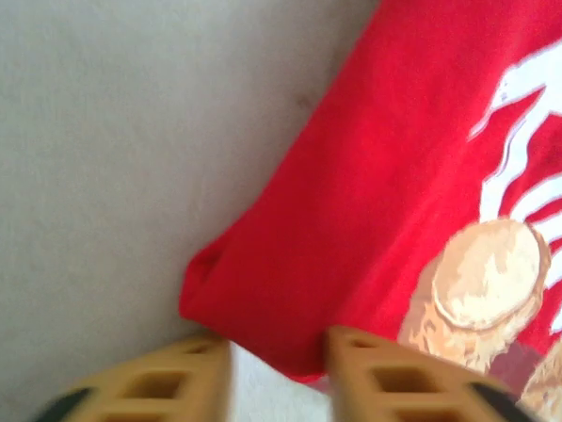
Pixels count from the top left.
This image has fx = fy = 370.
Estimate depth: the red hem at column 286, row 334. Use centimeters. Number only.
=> 8.5
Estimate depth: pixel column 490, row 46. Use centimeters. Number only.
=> 8.5
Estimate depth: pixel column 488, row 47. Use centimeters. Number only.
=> 8.5
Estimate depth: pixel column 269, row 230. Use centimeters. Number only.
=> 8.1
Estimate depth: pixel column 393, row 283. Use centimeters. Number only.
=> 9.7
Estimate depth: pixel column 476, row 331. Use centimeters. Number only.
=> 11.8
